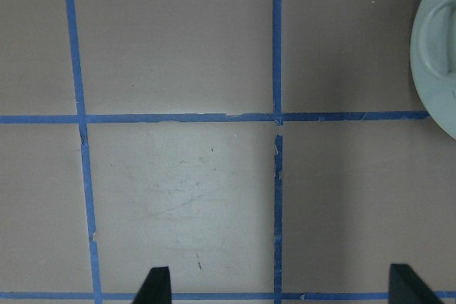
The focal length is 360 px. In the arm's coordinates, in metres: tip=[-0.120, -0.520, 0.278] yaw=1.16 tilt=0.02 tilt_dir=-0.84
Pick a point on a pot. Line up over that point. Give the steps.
Pot: pixel (450, 52)
Spot straight below the gripper: (262, 162)
Gap right in the image ≈ 0.162 m
Gap up in the image ≈ 0.114 m
Image right, in the arm's axes = (cos(yaw), sin(yaw)) = (cos(1.16), sin(1.16)) = (0.399, 0.917)
Image up, in the arm's axes = (-sin(yaw), cos(yaw)) = (-0.917, 0.399)
Move = gap right · image right + gap up · image up = 0.162 · (0.399, 0.917) + 0.114 · (-0.917, 0.399) = (-0.040, 0.194) m
Goal = tip + move = (-0.120, -0.520) + (-0.040, 0.194) = (-0.160, -0.326) m
Distance to move = √((-0.040)² + 0.194²) = 0.198 m
Lined up to begin with (within 0.02 m)? 0.198 ≥ 0.02, so no
